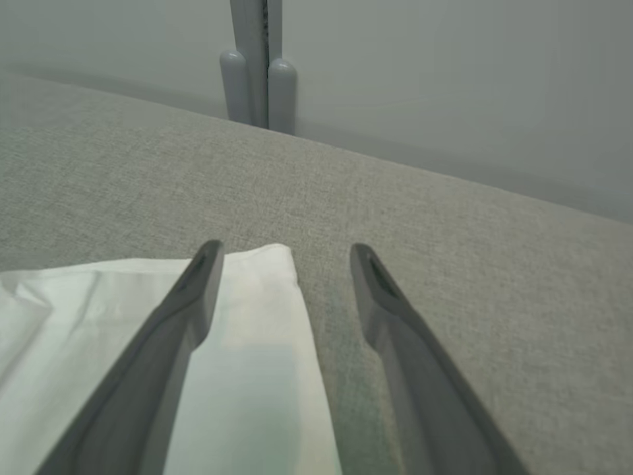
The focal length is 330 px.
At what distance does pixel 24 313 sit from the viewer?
0.392 feet

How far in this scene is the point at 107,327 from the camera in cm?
12.3

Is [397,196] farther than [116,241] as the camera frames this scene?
Yes

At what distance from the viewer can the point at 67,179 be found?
0.160 meters

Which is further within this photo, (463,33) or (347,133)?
(347,133)

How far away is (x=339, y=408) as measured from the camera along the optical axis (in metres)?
0.122

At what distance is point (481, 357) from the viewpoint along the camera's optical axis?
0.142 metres

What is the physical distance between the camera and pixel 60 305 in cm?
12.4

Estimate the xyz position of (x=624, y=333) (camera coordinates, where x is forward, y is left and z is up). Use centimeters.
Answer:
(16.0, -14.9, -4.7)

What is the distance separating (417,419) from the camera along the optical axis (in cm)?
6.3

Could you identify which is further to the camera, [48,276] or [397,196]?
[397,196]

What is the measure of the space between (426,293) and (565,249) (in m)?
0.099

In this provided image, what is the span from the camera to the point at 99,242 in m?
0.142

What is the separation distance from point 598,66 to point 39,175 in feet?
1.552

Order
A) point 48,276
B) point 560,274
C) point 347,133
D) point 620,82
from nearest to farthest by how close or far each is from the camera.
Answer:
point 48,276 < point 560,274 < point 620,82 < point 347,133

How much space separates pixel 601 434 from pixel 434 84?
357 mm

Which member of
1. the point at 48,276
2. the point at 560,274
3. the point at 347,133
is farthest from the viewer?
the point at 347,133

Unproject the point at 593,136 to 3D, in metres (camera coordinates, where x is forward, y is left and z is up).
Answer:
(0.378, -0.316, 0.115)

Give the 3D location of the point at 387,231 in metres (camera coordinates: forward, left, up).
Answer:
(0.175, -0.037, 0.004)

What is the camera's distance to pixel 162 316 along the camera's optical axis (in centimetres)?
7.3

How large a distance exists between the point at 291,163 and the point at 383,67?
255mm

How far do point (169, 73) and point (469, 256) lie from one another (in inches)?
18.43

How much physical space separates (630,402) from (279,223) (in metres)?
0.175
